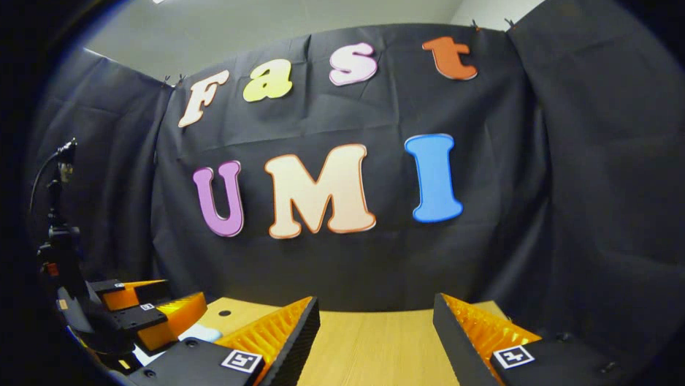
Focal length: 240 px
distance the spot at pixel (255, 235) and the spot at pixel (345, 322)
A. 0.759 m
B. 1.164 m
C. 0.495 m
C

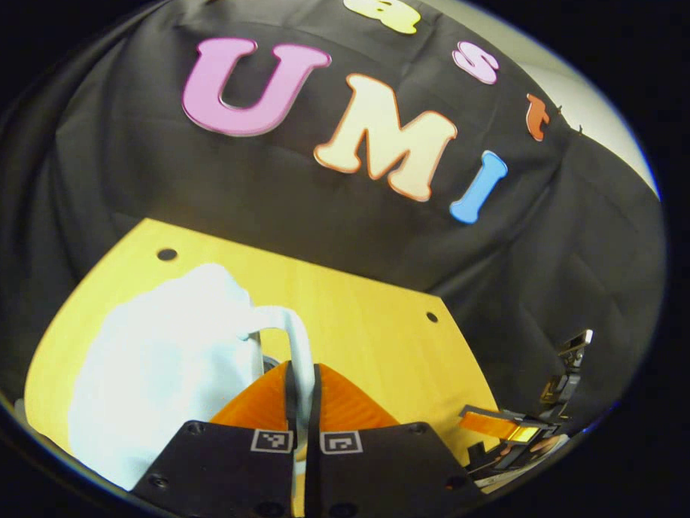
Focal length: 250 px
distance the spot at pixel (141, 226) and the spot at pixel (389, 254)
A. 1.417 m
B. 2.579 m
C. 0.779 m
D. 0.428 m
C

